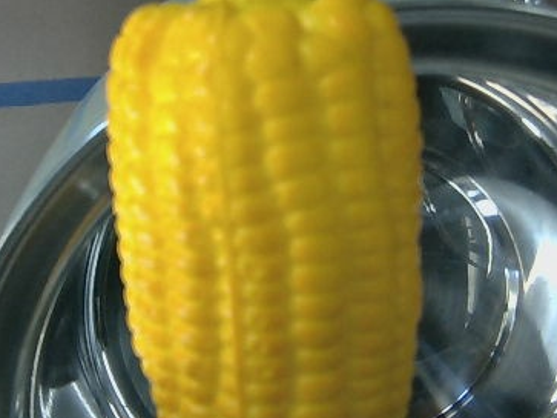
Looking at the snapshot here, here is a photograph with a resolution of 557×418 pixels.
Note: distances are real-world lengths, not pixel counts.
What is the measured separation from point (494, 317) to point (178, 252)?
0.22 m

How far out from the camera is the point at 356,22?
103 mm

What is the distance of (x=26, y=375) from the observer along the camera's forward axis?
0.19 metres

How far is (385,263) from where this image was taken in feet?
0.37

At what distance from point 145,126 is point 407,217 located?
43 millimetres

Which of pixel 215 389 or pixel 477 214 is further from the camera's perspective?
pixel 477 214

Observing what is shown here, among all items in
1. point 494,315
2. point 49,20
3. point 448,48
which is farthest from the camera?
point 494,315

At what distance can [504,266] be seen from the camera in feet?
0.95

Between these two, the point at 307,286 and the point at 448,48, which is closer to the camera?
the point at 307,286

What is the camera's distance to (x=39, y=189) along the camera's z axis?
163 millimetres

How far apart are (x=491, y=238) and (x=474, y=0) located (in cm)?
14.3

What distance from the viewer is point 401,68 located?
0.11 m

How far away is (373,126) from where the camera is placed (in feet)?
0.35

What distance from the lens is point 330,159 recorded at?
104 millimetres

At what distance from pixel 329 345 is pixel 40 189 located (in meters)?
0.09

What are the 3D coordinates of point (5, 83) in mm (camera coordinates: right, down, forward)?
(-113, -51, 283)

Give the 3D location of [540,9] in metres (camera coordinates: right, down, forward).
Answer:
(0.059, -0.045, 0.164)

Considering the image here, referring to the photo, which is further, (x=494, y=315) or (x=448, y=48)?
(x=494, y=315)

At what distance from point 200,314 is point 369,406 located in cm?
3.2

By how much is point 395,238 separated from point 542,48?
83mm

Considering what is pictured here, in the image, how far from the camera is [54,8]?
0.900ft

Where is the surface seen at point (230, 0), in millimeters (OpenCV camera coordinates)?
(-7, -31, 104)

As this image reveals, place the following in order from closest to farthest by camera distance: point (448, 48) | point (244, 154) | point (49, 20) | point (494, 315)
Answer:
point (244, 154)
point (448, 48)
point (49, 20)
point (494, 315)
